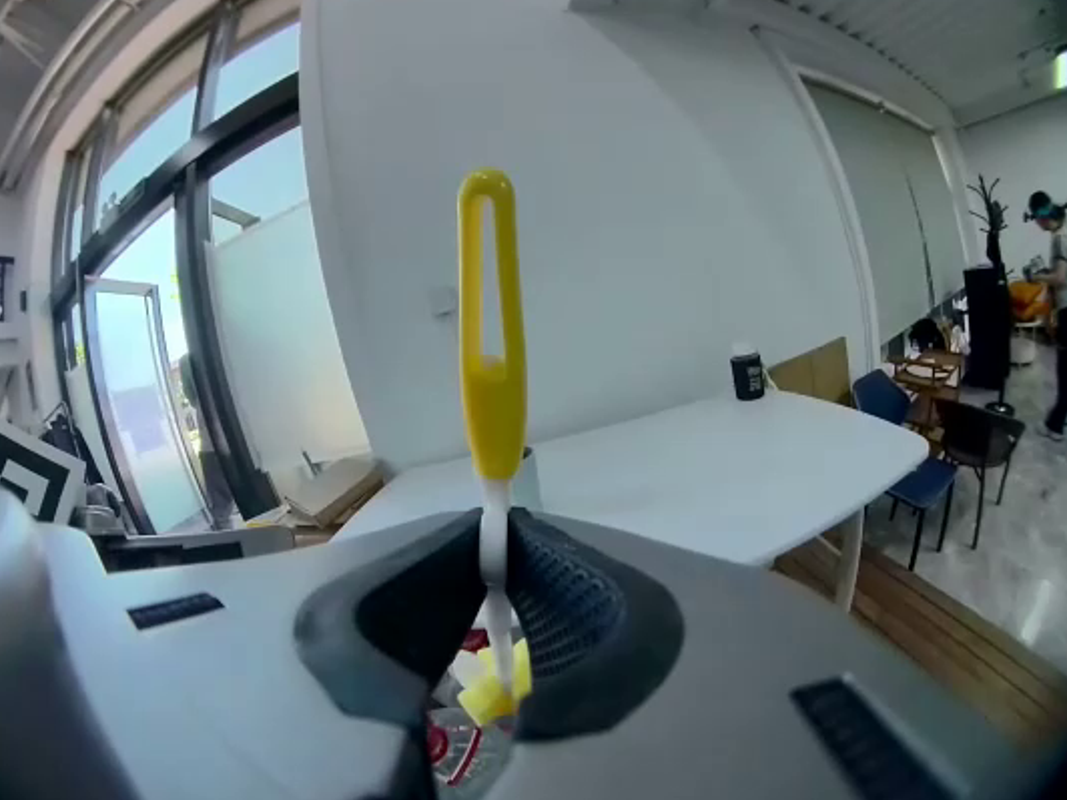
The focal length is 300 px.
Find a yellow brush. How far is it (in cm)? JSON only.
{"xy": [492, 385], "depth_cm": 9.9}
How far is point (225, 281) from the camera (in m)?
1.22
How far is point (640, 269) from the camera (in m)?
0.88
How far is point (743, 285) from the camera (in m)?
0.89
